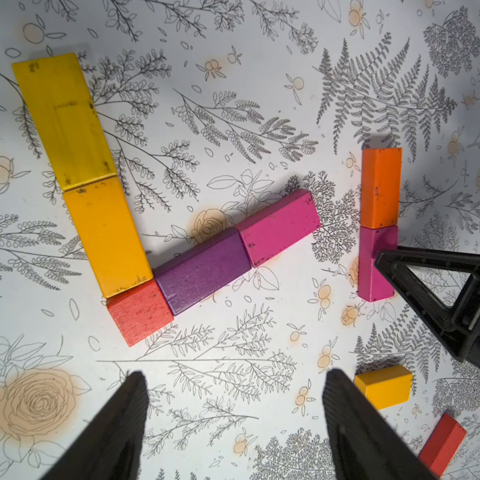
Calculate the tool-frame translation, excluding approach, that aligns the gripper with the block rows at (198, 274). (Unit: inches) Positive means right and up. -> -0.8, -1.1
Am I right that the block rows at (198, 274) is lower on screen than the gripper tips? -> no
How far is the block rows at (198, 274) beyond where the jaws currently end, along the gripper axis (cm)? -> 9.0
